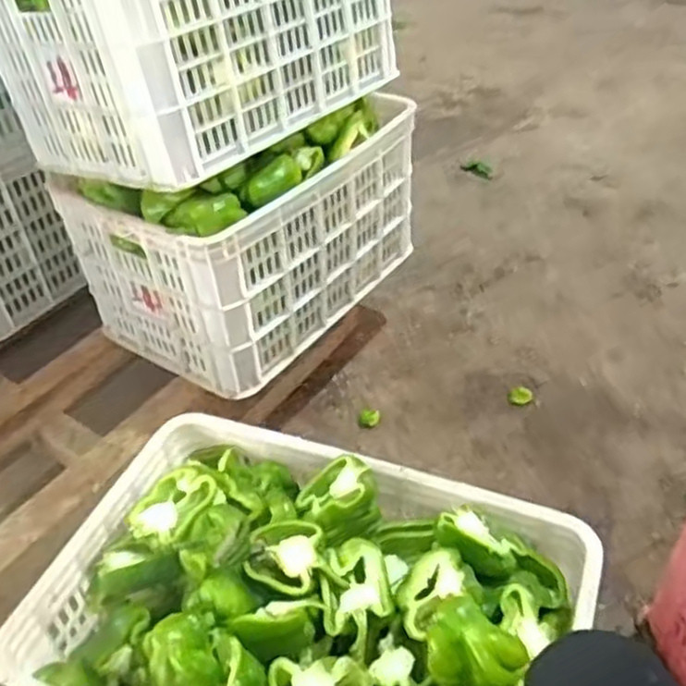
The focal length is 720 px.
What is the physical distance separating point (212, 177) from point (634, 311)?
0.877 meters

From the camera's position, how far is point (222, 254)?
92.2 centimetres

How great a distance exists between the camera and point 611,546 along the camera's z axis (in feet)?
3.534

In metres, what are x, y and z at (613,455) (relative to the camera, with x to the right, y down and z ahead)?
(0.438, 0.182, 1.170)

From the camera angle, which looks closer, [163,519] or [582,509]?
[163,519]

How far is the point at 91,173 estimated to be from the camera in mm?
945

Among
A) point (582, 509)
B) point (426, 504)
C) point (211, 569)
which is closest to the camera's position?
point (211, 569)

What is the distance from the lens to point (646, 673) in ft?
1.619

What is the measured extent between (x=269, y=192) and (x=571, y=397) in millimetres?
641

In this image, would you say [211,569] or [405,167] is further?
[405,167]

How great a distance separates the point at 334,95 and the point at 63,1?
0.379m

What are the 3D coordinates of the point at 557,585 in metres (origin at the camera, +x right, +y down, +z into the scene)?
(0.219, 0.248, 0.740)

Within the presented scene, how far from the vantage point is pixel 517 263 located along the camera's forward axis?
1559 millimetres

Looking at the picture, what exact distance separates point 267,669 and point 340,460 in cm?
24.0

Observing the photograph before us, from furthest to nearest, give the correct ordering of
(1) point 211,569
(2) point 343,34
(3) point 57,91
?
(2) point 343,34 → (3) point 57,91 → (1) point 211,569

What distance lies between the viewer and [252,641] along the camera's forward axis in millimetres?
648

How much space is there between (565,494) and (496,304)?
1.445 ft

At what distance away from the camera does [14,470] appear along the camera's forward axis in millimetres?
1116

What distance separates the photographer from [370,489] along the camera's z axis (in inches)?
30.65

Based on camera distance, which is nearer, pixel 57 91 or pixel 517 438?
pixel 57 91

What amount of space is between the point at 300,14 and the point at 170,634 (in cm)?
75.2

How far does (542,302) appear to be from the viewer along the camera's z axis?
56.73 inches

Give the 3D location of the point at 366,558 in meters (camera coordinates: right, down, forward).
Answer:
(0.024, 0.217, 0.728)
